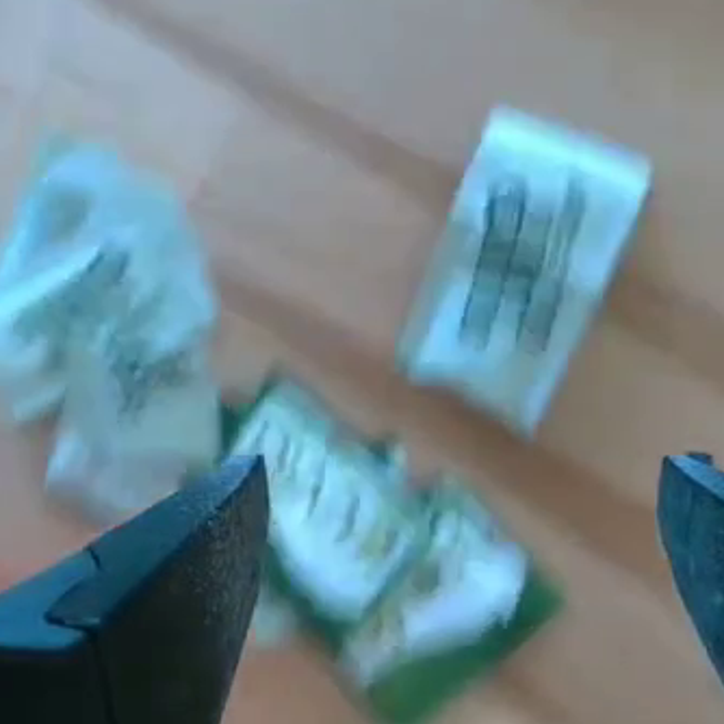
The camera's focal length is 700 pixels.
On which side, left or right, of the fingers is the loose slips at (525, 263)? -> Right
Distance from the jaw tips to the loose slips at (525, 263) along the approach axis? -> About 49 mm
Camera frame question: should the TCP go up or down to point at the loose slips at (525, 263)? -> Up
